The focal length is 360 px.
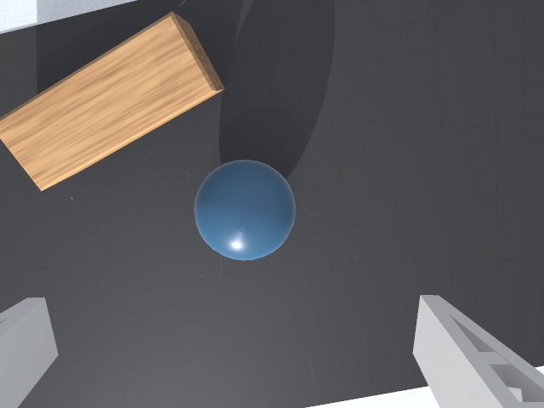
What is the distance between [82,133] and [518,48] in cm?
18.2

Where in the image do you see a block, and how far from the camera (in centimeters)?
(110, 101), 13.1 centimeters

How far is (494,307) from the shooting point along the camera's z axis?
7.84 inches

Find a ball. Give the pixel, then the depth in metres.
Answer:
(245,210), 0.134 metres

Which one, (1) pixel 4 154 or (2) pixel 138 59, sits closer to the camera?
(2) pixel 138 59

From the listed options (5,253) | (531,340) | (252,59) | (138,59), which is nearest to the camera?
(138,59)

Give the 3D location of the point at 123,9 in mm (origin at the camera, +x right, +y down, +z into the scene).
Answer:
(-61, -80, 149)

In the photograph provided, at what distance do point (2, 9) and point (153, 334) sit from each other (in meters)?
0.168

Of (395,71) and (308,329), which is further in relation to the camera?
(308,329)

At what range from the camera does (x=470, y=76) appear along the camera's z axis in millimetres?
159

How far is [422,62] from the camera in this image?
0.157 meters

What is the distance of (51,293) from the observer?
7.57 inches

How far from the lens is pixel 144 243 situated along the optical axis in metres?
0.183

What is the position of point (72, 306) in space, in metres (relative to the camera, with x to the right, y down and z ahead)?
(-0.108, 0.055, 0.195)

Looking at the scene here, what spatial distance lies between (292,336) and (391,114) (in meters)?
0.129

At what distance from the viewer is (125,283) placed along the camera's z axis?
191mm

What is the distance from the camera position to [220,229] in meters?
0.137

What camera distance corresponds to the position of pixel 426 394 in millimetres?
220

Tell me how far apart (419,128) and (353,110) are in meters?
0.032
